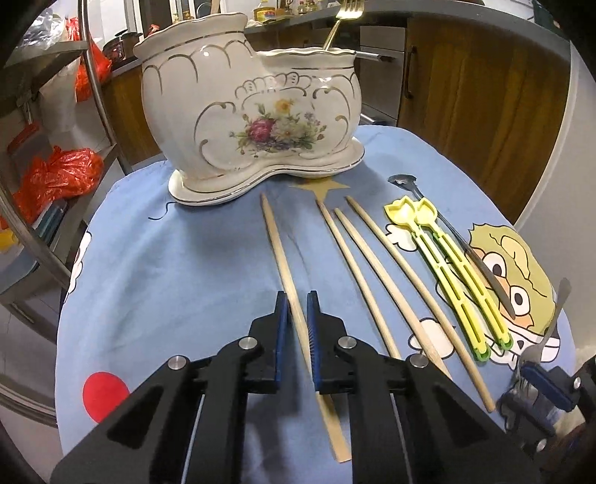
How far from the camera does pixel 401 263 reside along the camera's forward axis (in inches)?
5.44

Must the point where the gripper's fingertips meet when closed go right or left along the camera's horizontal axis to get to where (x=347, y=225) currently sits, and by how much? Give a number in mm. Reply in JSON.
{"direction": "right", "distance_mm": 38}

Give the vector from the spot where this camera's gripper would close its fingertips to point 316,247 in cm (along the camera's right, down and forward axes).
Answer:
(1.4, -3.3, 2.1)

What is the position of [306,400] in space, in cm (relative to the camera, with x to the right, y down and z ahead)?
(0.5, 7.4, 9.1)

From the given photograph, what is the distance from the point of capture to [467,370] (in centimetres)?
8.8

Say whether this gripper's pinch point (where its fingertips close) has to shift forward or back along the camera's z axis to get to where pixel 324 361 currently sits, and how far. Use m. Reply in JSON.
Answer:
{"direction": "back", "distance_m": 0.059}

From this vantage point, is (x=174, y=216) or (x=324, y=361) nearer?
(x=324, y=361)

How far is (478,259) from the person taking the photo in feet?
0.439

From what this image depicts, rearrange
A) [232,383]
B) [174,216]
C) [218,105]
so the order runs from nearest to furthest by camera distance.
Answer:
[232,383] → [218,105] → [174,216]

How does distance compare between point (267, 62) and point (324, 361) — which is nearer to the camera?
point (324, 361)

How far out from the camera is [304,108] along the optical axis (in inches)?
5.34

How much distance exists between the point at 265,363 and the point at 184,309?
7.8cm

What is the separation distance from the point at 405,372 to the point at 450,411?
23mm

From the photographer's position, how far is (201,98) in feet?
0.351

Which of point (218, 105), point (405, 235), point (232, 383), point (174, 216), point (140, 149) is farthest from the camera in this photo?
point (140, 149)

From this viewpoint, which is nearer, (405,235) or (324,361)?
(324,361)

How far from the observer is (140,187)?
20.6 cm

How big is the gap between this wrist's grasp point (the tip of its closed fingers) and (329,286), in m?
0.023

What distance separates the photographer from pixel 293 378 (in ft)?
0.322

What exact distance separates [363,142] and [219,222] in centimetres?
19.0

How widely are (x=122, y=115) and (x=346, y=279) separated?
5.238 feet

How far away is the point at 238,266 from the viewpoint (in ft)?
0.472

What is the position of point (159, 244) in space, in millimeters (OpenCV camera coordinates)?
(-106, 0, 157)

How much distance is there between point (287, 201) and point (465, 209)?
0.167m

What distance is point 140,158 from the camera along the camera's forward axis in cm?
122.2

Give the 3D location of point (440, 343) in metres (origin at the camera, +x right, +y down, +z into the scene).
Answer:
(0.082, 0.056, 0.102)

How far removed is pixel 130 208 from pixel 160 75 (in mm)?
140
